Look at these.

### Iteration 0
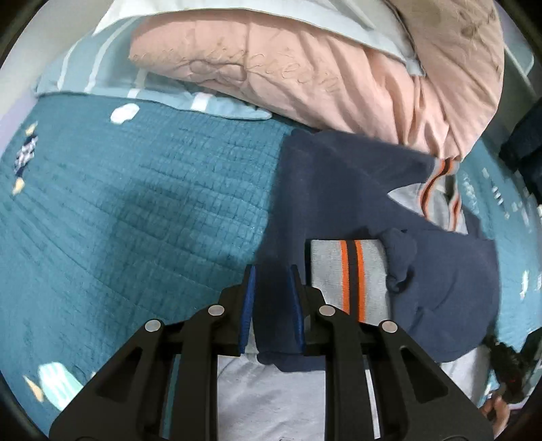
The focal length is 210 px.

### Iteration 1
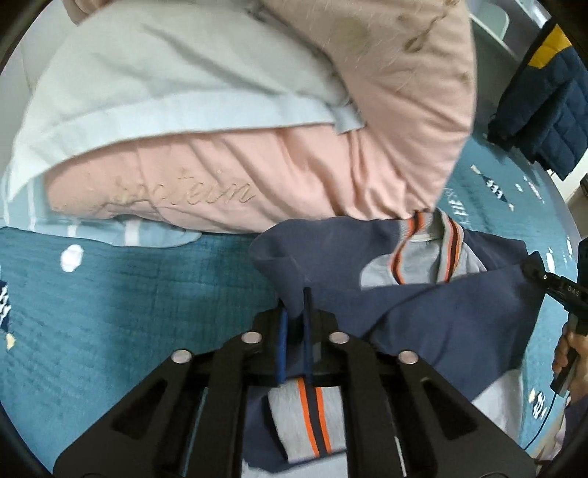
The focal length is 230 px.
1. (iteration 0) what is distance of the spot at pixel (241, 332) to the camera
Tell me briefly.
Maybe 68 mm.
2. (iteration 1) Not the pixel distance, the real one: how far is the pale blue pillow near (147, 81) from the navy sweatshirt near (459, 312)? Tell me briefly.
Approximately 332 mm.
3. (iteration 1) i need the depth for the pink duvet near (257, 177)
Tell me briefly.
Roughly 156 mm from the viewpoint.
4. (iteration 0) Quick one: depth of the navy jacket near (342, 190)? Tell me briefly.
About 174 mm from the camera.
